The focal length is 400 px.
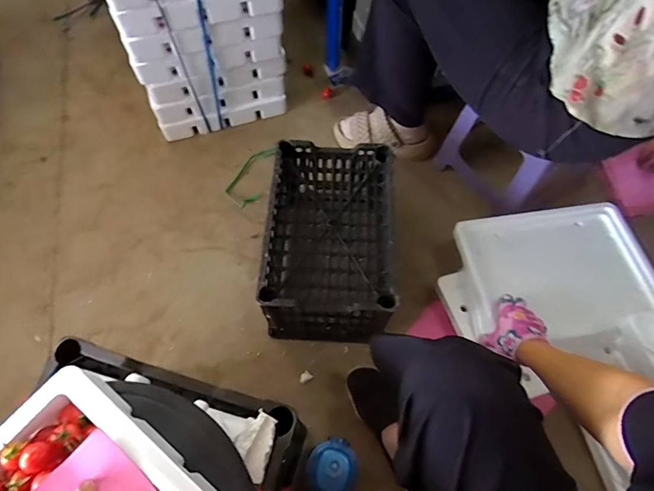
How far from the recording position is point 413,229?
1104 mm

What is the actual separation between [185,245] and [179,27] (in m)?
0.486

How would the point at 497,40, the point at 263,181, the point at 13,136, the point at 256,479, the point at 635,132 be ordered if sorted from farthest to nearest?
1. the point at 13,136
2. the point at 263,181
3. the point at 497,40
4. the point at 635,132
5. the point at 256,479

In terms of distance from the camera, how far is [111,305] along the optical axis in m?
0.891

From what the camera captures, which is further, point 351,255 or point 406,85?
point 406,85

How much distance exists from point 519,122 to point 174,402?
711mm

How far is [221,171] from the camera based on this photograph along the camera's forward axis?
3.489ft

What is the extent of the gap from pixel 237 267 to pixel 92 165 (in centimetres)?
52.6

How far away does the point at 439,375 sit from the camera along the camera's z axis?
496 mm

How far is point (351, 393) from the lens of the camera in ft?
2.625

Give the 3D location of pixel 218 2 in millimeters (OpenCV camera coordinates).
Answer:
(-233, -522, 856)

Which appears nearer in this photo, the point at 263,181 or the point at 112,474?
the point at 112,474

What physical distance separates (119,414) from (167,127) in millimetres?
875

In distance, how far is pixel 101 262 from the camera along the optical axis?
3.060 ft

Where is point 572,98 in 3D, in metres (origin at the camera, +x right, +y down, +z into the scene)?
(0.378, -0.227, 0.613)

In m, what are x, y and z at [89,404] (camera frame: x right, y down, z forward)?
(-0.253, 0.169, 0.423)

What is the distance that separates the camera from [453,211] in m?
1.027

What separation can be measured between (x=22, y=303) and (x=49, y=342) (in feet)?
0.380

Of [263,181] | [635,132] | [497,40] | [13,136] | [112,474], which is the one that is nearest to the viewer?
[112,474]

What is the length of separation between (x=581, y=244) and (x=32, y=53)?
5.745ft

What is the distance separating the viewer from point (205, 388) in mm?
540

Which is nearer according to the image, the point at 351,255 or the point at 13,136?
the point at 351,255

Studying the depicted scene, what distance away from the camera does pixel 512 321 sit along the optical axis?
665 mm
